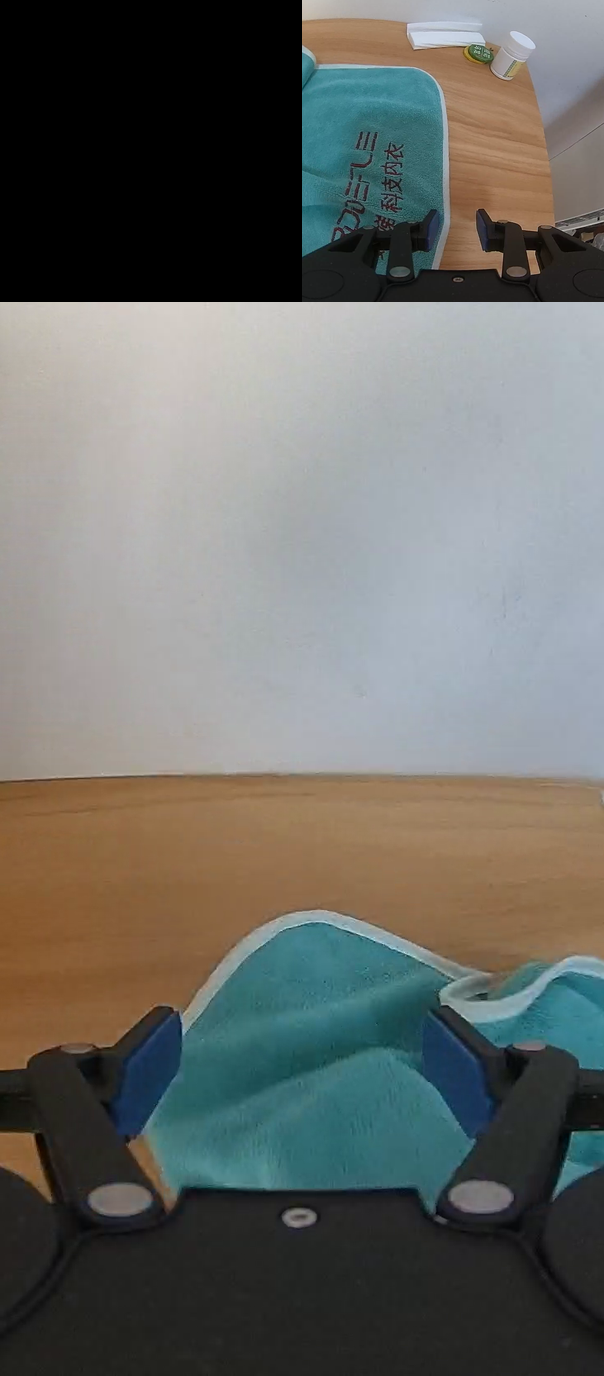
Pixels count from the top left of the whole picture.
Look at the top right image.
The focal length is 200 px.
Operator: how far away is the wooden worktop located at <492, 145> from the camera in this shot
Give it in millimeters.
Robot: Close to 236 millimeters.
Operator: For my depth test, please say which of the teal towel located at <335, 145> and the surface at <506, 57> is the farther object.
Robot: Looks like the surface at <506, 57>.
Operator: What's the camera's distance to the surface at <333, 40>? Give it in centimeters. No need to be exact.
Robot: 24 centimeters, roughly.
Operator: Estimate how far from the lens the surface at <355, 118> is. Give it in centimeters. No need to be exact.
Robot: Looks like 20 centimeters.
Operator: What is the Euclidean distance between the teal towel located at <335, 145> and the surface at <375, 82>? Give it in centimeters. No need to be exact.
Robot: About 9 centimeters apart.
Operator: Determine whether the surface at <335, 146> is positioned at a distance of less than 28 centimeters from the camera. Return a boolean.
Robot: True
